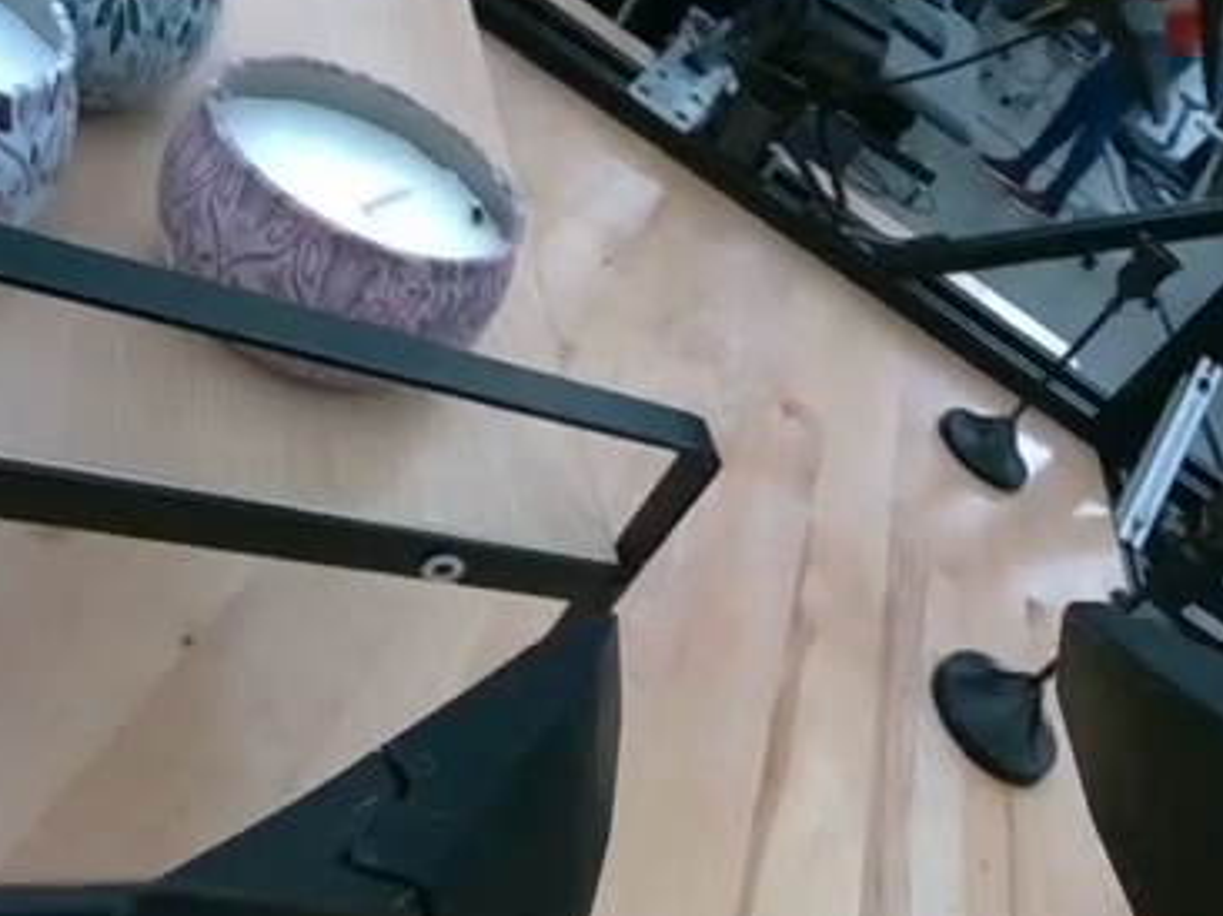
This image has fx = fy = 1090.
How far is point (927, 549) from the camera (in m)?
0.587
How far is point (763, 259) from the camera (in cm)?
74.0
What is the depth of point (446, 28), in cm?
33.8
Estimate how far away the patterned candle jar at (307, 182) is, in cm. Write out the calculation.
Real span: about 5.9 cm
Opposite edges: (171, 143), (515, 242)
Span in the image = sqrt((515 - 171)^2 + (242 - 143)^2) = 358 px
Depth = focal length * real span / span in the image = 1090 * 5.9 / 358 = 18.0 cm
